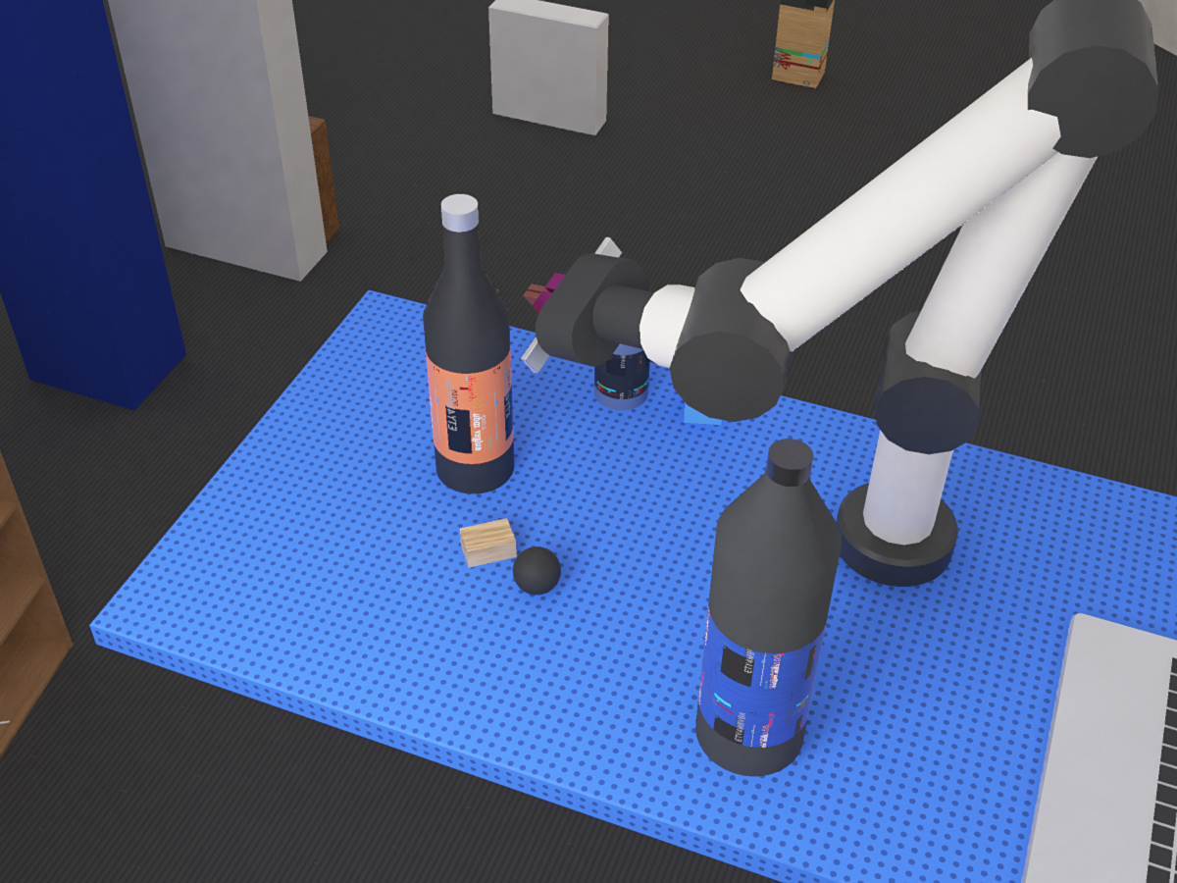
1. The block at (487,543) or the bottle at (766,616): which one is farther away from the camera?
The block
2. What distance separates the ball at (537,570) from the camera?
123 cm
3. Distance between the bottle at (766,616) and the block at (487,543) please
36 cm
